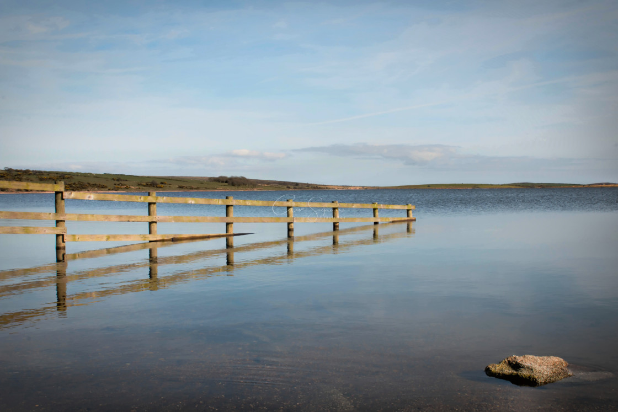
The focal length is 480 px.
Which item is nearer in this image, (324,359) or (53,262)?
(324,359)

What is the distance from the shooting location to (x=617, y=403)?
13.9 feet

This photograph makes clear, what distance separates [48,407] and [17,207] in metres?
47.6

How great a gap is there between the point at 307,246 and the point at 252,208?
107ft

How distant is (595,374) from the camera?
4.83m

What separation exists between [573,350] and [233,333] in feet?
13.3

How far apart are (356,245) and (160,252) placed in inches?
247

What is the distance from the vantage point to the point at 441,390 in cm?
448

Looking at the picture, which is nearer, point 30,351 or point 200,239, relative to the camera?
point 30,351

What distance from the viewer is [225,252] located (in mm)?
14156

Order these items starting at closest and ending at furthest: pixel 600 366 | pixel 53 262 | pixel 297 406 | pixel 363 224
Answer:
pixel 297 406 → pixel 600 366 → pixel 53 262 → pixel 363 224

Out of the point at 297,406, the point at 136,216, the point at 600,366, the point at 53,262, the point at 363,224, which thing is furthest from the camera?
the point at 363,224

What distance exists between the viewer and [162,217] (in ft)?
53.4

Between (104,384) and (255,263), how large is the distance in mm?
7298

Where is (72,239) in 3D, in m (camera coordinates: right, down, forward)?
(-6.63, 0.93, 13.33)

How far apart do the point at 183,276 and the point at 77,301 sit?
253 cm

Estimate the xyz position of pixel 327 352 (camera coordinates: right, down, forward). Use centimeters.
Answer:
(21, 167, 542)

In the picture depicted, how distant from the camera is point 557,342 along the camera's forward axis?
5781 millimetres

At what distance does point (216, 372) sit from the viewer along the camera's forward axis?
4859 millimetres

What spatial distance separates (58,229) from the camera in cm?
1288

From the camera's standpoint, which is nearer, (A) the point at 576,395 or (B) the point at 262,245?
(A) the point at 576,395

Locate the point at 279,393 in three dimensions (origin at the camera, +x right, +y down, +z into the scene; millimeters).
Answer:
(-274, 1740, 4418)

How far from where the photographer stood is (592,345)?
5668 mm
